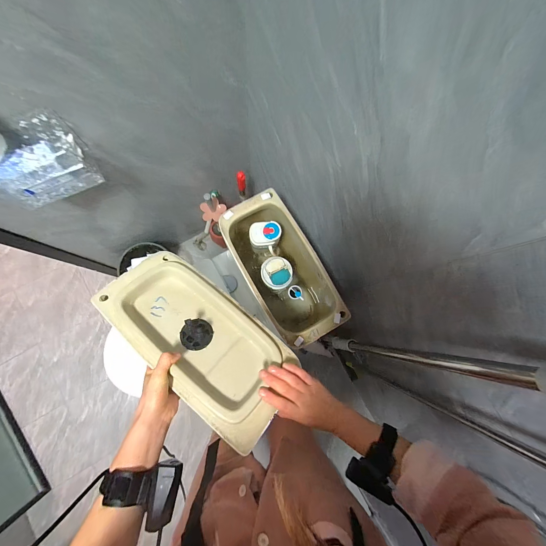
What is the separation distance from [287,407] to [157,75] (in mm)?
682

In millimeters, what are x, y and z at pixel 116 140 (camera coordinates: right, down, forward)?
(-384, -324, 612)

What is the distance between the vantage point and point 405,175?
0.345 m

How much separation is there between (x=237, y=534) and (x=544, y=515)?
0.611 m

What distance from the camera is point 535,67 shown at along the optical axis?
0.187 metres

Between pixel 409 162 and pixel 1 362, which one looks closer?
pixel 409 162

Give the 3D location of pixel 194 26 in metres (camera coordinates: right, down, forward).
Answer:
(-0.147, -0.461, 0.471)

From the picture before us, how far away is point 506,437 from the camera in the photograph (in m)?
0.416

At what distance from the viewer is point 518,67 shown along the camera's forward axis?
195mm

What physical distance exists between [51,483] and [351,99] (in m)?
1.842

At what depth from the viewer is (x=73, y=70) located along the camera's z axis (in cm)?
44.5

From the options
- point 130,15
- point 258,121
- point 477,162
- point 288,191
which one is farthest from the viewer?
point 288,191

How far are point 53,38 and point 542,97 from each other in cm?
62.7

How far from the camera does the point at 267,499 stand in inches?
15.55

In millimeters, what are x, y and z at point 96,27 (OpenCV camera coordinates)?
(-284, -395, 404)

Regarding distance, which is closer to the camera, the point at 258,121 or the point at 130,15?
the point at 130,15

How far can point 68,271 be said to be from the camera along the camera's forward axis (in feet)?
4.213

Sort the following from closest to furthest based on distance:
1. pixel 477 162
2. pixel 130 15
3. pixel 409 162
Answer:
1. pixel 477 162
2. pixel 409 162
3. pixel 130 15

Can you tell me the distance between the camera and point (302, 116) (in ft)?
1.624

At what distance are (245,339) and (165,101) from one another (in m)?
0.564

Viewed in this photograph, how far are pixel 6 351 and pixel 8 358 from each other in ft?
0.131

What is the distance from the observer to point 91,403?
48.75 inches
